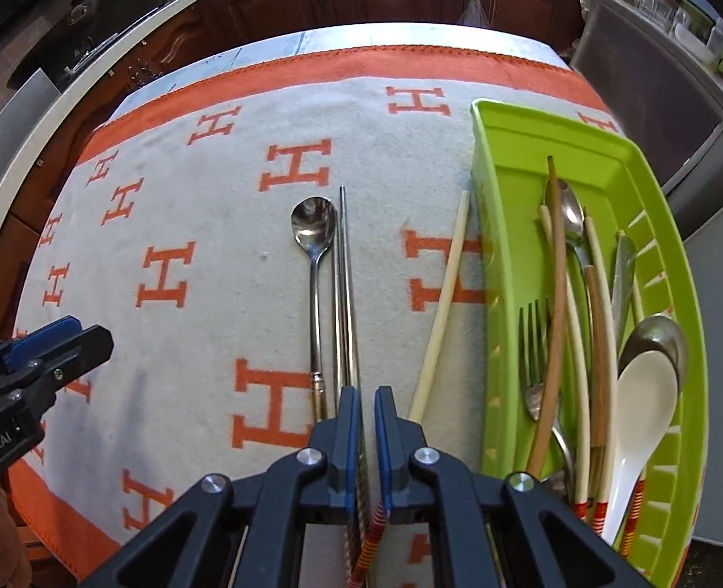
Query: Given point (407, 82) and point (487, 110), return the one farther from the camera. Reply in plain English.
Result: Comparing point (407, 82) with point (487, 110), the object at greater depth is point (407, 82).
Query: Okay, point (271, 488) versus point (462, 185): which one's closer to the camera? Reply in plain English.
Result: Of point (271, 488) and point (462, 185), nearest the camera position is point (271, 488).
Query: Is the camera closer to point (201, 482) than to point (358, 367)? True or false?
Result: true
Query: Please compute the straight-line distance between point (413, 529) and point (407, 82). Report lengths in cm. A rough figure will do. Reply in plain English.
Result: As the crow flies, point (413, 529) to point (407, 82) is 31 centimetres.
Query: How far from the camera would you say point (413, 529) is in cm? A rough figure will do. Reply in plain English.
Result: Point (413, 529) sits 11 centimetres from the camera.
